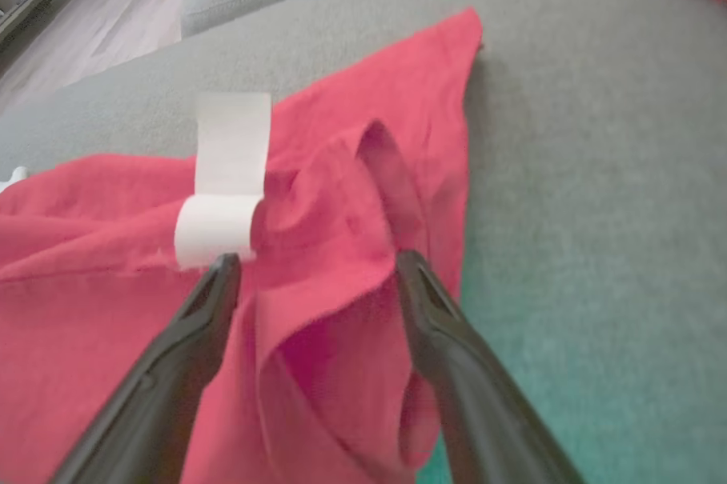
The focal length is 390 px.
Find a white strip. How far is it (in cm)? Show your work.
Pixel: (234, 114)
Endpoints: (195, 176), (263, 186)
Size in the image = sqrt((263 - 195)^2 + (186 - 176)^2) = 69 px
True size: about 2.3 cm
Distance = focal length * true size / size in the image = 390 * 2.3 / 69 = 13.0 cm
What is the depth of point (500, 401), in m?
0.065
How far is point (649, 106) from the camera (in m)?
0.140
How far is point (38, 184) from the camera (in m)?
0.198
